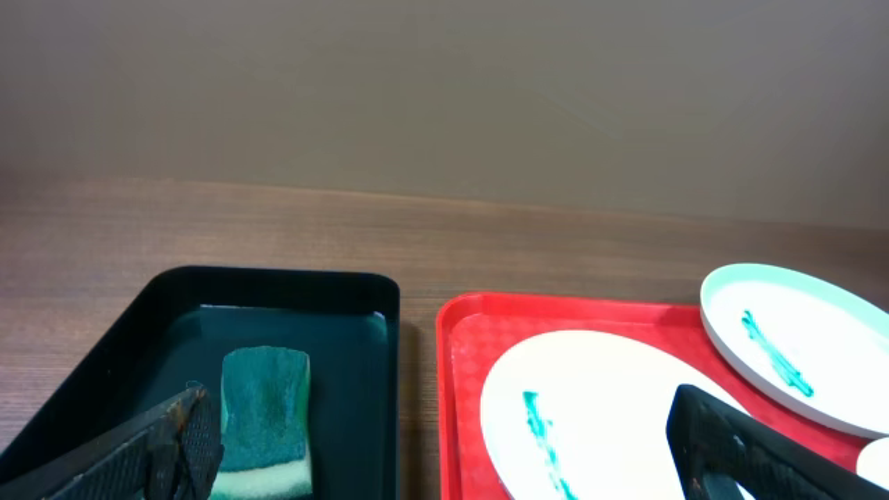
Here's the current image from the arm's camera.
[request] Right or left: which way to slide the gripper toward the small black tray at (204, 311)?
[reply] It's left for the small black tray at (204, 311).
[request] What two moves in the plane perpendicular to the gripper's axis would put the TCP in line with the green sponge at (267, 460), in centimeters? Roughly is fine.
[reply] The sideways and vertical offset from the gripper's axis to the green sponge at (267, 460) is 9 cm to the left and 12 cm down.
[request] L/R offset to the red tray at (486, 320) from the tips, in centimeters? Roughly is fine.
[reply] 4 cm to the right to line up with the red tray at (486, 320).
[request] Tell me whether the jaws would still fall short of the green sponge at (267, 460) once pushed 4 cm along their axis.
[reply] yes
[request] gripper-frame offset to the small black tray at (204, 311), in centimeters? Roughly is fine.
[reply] Using the gripper's own axes, the move from the fingertips to the small black tray at (204, 311) is 19 cm to the left, 13 cm down and 23 cm forward.
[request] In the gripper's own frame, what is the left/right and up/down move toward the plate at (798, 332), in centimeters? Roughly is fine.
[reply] To center the plate at (798, 332) on the tool axis, the gripper moves 32 cm to the right and 17 cm down.
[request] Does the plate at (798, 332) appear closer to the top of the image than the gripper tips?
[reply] Yes.
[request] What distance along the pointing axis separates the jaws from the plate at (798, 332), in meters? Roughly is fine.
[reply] Looks like 0.26 m.
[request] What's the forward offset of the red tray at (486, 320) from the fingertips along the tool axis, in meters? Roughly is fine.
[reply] 0.25 m along the approach axis.
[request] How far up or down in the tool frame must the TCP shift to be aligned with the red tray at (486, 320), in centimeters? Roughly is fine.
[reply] The up/down move of the end effector in its own frame that lines it up with the red tray at (486, 320) is 15 cm down.
